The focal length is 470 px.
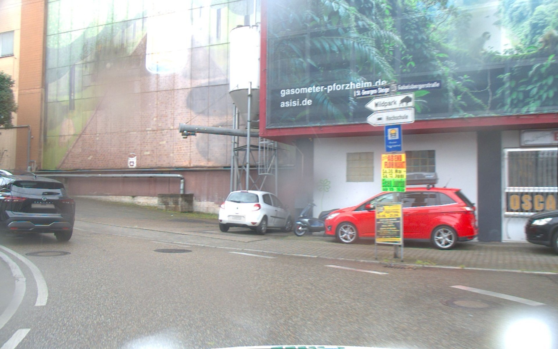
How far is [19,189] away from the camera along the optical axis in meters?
10.7

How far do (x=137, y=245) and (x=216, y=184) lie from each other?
15395 millimetres

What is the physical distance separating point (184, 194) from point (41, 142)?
13.6 metres

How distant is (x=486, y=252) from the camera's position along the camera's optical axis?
39.7ft

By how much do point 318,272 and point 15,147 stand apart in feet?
108

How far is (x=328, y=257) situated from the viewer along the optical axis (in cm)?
1124

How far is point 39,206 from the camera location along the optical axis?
429 inches

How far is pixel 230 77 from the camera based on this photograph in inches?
1080

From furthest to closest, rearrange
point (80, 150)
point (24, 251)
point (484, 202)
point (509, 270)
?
1. point (80, 150)
2. point (484, 202)
3. point (24, 251)
4. point (509, 270)

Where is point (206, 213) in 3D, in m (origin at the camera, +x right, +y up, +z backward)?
(-4.42, -2.30, -27.02)

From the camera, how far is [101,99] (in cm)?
3113

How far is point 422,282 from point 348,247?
5121 mm

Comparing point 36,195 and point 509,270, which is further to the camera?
point 36,195

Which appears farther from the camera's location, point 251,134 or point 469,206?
point 251,134

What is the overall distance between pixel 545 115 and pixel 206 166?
1854 cm

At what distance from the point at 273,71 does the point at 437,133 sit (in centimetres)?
593

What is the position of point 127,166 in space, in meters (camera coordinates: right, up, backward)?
(-10.07, 0.32, -30.26)

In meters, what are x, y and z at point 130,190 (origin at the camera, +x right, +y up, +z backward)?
(-9.71, -1.15, -29.69)

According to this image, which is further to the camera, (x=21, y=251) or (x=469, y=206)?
(x=469, y=206)

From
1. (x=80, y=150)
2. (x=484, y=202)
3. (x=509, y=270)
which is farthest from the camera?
(x=80, y=150)

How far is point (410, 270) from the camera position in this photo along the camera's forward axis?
8.99 metres

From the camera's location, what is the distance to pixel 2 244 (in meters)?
10.8

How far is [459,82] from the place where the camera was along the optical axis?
14.0 meters
